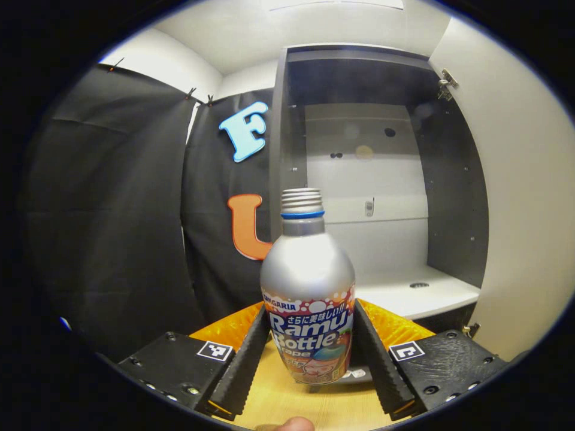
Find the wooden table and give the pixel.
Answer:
(294, 407)

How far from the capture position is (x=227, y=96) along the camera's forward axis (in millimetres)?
840

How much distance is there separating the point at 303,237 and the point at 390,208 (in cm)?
45.6

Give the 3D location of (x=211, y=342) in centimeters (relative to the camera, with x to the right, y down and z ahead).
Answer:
(-4.5, 7.6, 7.6)

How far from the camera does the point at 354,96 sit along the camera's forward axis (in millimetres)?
453

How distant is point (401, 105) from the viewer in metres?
0.463

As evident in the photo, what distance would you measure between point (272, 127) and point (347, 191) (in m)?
0.321

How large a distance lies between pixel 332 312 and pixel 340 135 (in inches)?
21.75

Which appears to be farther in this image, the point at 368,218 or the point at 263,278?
the point at 368,218

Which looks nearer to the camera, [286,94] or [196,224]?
[286,94]

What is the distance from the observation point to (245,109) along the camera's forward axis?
2.627 feet

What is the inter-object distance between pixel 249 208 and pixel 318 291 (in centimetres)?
66.2

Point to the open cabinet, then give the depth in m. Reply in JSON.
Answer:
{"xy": [390, 179], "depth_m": 0.473}

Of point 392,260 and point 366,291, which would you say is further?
point 392,260

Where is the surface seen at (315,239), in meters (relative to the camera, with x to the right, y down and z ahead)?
(0.016, 0.015, 0.107)

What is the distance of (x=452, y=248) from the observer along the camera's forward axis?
1.036ft

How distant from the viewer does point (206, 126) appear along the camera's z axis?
830 mm

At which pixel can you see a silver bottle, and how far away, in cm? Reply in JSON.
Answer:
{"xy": [307, 282], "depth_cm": 9.3}

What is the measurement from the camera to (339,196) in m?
0.507

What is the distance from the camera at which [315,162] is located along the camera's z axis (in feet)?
1.729
